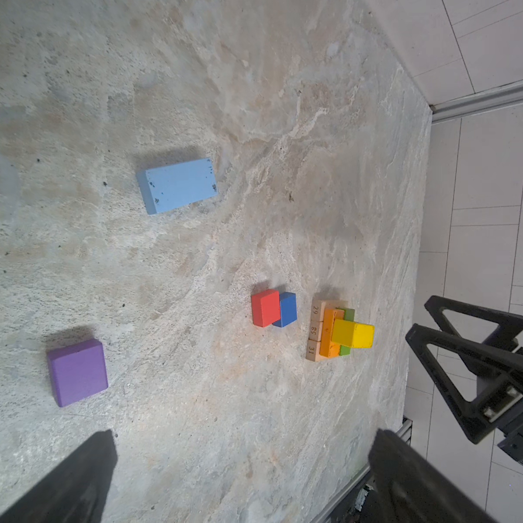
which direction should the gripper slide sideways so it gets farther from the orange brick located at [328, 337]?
left
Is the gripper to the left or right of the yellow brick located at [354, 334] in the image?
left
